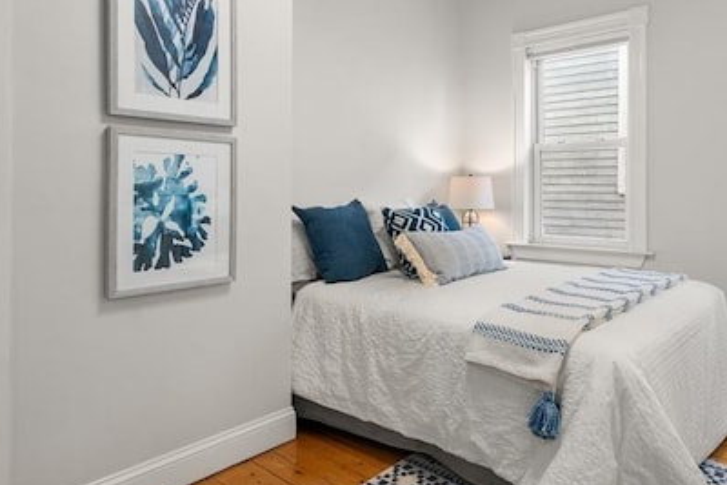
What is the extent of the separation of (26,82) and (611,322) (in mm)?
2052

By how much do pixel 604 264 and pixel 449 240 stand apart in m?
1.38

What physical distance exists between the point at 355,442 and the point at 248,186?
122cm

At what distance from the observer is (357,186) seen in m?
3.59

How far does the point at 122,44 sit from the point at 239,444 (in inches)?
62.3

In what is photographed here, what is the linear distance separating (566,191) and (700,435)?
6.85 ft

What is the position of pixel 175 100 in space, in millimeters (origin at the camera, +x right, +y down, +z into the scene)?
(-674, -523, 2140)

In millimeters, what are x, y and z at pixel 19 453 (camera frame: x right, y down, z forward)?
(-1012, 619, 1908)

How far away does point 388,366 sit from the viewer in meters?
2.35

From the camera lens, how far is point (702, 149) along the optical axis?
121 inches

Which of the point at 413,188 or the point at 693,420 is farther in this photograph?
the point at 413,188

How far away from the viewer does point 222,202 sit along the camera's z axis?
2310 millimetres

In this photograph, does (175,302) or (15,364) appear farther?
(175,302)

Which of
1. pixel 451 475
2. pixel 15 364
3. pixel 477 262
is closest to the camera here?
pixel 15 364

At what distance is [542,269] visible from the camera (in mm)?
3016

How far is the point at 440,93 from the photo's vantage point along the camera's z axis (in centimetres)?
414

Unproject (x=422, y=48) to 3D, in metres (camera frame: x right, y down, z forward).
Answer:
(0.43, -1.40, 3.97)

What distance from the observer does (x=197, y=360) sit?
7.59 ft

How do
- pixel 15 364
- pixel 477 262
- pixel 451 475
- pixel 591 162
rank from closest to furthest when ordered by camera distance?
1. pixel 15 364
2. pixel 451 475
3. pixel 477 262
4. pixel 591 162

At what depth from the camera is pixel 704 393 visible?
209 centimetres

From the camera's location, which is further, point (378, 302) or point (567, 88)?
point (567, 88)

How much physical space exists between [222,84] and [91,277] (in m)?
0.84

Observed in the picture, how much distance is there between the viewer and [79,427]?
2027mm
